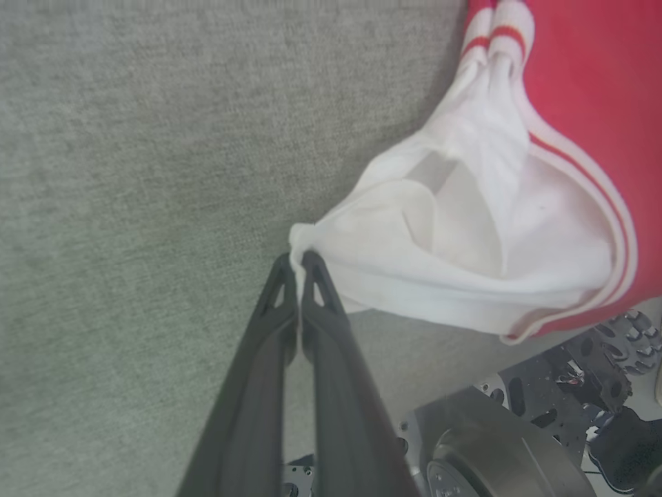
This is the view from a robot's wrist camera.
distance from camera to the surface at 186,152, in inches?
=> Depth: 3.8 inches.
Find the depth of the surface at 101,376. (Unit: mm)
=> It's roughly 103 millimeters from the lens.
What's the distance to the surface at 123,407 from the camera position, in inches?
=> It's roughly 4.2 inches from the lens.
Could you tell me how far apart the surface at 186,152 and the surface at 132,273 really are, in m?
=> It comes to 0.040 meters.
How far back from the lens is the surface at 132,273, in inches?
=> That's 3.9 inches.
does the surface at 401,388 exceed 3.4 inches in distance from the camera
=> yes
